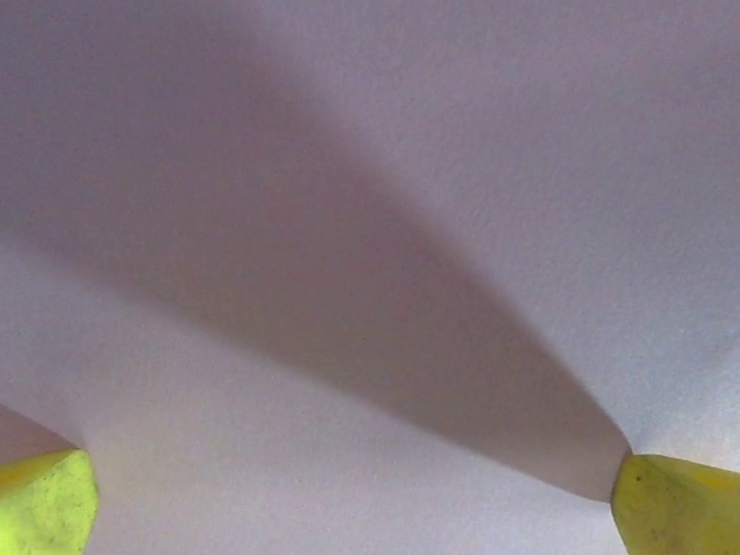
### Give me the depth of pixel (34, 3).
2.5in

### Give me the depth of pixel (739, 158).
2.8in

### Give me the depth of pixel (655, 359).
3.3in

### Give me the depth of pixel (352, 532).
3.9in

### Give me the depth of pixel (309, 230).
2.9in

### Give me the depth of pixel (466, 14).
2.5in

